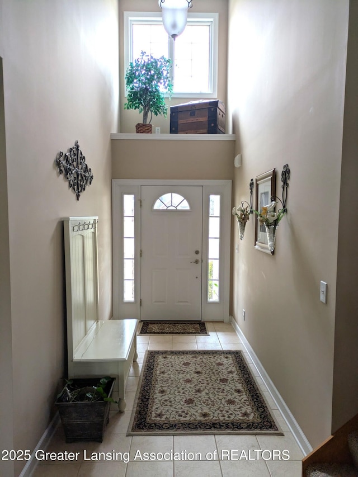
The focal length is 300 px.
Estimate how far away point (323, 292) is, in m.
1.681
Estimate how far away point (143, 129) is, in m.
4.152
